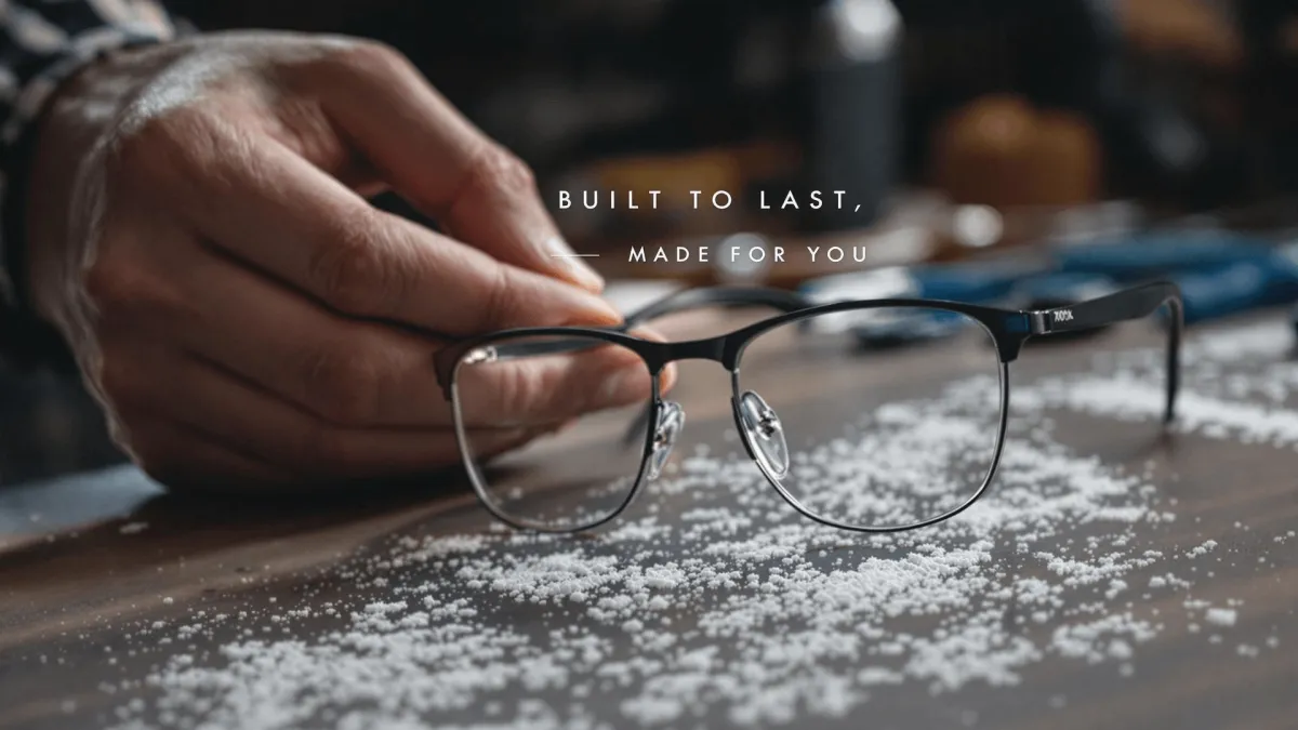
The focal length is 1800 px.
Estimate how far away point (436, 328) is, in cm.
35.5
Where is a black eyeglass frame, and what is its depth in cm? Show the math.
Position in the image: (793, 312)
Edge pixels: (450, 400), (1182, 328)
Span in the image = √((1182 − 450)² + (400 − 328)²) = 736 px
Real span ≈ 14.2 cm
Depth = focal length × real span / span in the image = 1800 × 14.2 / 736 = 34.7 cm
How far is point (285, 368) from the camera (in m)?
0.346
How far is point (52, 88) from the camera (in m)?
0.406
